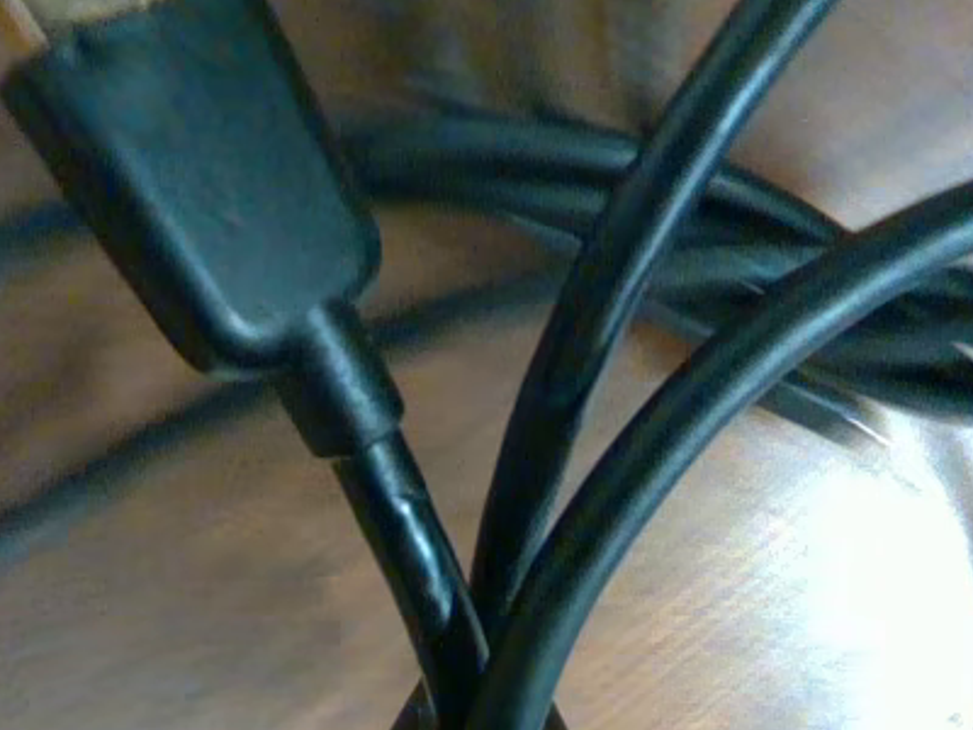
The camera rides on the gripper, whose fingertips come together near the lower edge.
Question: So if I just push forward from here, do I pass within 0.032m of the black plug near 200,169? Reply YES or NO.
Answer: NO

